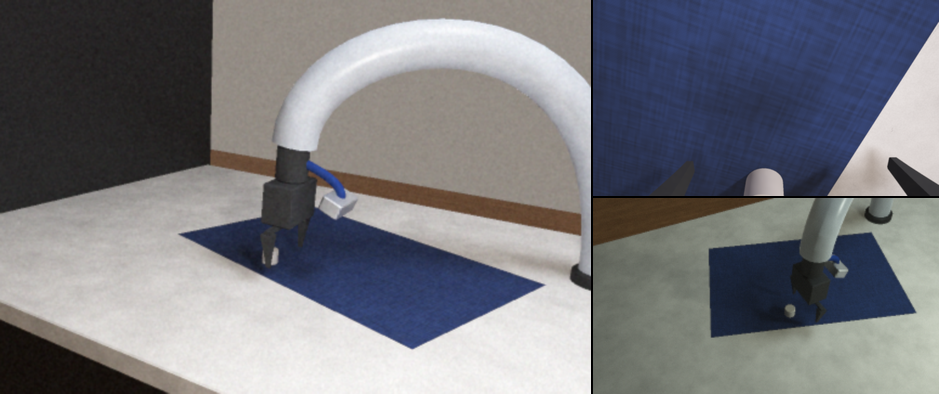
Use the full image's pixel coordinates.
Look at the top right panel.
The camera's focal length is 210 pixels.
farther from camera (the spot at pixel (905, 160) vs the spot at pixel (797, 21)) - the spot at pixel (905, 160)
the spot at pixel (780, 10) camera range - 99 millimetres
the cylinder at (764, 183) range from camera - 125 millimetres
deeper of the spot at pixel (746, 166) and the spot at pixel (651, 58) - the spot at pixel (746, 166)
camera range to the spot at pixel (740, 27) - 103 millimetres
the spot at pixel (602, 160) distance from lens - 140 millimetres
